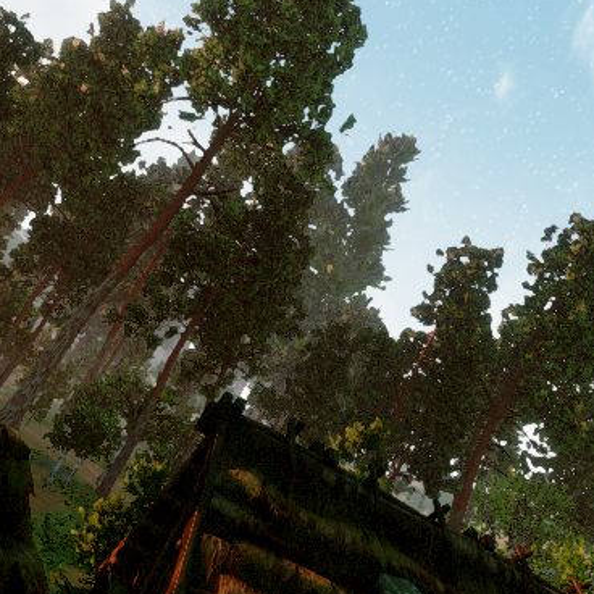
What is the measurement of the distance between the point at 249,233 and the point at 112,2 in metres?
26.6

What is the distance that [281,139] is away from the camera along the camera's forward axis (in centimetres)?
4435

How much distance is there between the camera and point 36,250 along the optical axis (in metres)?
47.6

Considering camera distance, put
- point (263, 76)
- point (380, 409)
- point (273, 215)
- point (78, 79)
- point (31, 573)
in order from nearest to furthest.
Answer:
point (31, 573), point (263, 76), point (273, 215), point (78, 79), point (380, 409)

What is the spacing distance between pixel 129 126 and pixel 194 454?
42316 millimetres

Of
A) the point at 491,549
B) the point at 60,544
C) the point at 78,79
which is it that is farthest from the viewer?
the point at 78,79

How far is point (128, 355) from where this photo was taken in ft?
217

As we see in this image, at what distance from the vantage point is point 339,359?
51.5 m

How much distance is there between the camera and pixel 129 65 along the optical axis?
48.6 m

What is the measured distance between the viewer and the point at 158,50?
41.5 metres

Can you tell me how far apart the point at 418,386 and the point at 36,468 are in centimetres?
3202

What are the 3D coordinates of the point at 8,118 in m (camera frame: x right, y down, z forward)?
(-20.84, -12.88, 36.93)

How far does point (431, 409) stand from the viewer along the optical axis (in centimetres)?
4367

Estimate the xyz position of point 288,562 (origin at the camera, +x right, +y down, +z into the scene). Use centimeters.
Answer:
(-14, 401, 773)

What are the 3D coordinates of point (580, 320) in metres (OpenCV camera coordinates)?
(24.60, 2.05, 45.64)

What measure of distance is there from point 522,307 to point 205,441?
52796mm

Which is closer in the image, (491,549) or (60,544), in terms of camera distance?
(491,549)

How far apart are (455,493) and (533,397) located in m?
12.6

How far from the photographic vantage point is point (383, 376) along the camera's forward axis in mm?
56132

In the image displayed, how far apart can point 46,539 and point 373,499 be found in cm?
2069

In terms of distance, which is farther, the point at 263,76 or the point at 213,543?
the point at 263,76

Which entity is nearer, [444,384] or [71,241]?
[71,241]

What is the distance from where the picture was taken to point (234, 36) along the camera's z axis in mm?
44063
